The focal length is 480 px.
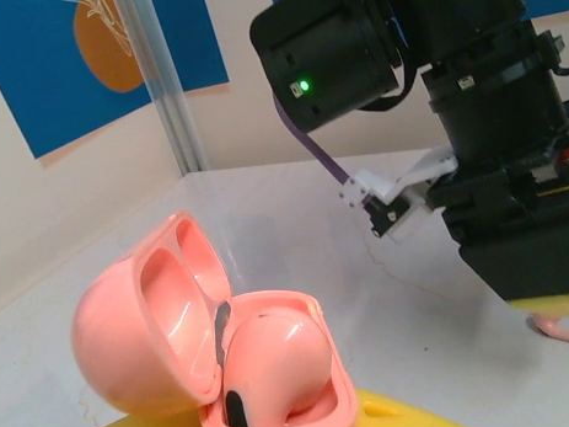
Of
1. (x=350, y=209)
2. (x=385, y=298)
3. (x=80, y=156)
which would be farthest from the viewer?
(x=80, y=156)

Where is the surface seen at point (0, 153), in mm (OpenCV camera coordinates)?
(-352, -75, 594)

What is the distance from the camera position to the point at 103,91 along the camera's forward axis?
0.74m

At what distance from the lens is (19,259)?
0.60 meters

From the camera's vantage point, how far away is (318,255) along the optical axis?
1.529 feet

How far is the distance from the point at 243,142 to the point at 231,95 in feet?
0.26

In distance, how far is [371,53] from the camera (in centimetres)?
23.9

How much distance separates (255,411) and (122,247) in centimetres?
58.8

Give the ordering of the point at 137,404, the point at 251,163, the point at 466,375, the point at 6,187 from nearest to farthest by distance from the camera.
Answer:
the point at 137,404, the point at 466,375, the point at 6,187, the point at 251,163

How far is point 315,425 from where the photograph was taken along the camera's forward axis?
59mm

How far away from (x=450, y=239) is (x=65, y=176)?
1.707 feet

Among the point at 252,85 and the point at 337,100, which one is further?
the point at 252,85

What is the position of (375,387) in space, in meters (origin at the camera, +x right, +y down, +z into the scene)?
(0.057, 0.108, 0.296)

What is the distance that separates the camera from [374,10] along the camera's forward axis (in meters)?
0.24

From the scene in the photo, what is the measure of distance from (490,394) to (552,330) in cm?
6.0

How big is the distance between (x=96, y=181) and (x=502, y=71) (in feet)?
2.04

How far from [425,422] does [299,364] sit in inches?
0.89

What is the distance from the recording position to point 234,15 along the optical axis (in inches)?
29.00

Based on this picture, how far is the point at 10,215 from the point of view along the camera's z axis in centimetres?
59.9

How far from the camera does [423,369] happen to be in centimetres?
30.0

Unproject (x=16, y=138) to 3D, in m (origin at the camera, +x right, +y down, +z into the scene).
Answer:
(-0.342, -0.095, 0.612)

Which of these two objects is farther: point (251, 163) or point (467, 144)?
point (251, 163)

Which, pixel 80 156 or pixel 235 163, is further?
pixel 235 163
